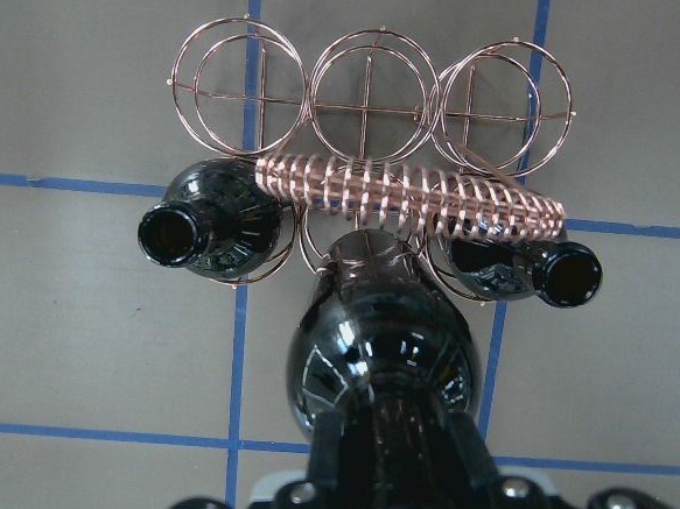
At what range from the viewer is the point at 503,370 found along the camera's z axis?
50.9cm

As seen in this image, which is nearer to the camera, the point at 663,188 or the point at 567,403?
the point at 663,188

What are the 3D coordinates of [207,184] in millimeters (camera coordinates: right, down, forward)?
(-74, -39, 301)

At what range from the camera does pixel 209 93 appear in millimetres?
454

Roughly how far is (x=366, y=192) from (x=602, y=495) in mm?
94

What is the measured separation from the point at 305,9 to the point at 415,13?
0.299 ft

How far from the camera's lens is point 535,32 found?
1.445 feet

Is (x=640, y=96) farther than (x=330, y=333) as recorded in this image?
Yes

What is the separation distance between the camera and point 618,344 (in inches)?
19.76

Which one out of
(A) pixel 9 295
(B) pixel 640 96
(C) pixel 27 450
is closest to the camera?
(B) pixel 640 96

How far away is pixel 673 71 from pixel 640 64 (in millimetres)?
30

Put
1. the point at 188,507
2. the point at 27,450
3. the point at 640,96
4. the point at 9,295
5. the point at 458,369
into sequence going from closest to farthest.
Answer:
the point at 188,507 → the point at 458,369 → the point at 640,96 → the point at 9,295 → the point at 27,450

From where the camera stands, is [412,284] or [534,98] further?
[534,98]

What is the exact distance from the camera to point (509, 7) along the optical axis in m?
0.436

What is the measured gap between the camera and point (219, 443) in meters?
0.528

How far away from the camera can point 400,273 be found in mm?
217

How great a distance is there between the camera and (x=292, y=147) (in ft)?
1.521

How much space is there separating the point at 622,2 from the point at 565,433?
396 mm

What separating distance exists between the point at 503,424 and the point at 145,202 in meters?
0.393

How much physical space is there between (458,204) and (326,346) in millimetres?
67

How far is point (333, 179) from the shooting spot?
155mm

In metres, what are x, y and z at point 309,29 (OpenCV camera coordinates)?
(-0.025, -0.186, 0.442)

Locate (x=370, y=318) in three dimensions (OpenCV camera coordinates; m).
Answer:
(0.010, 0.022, 0.182)
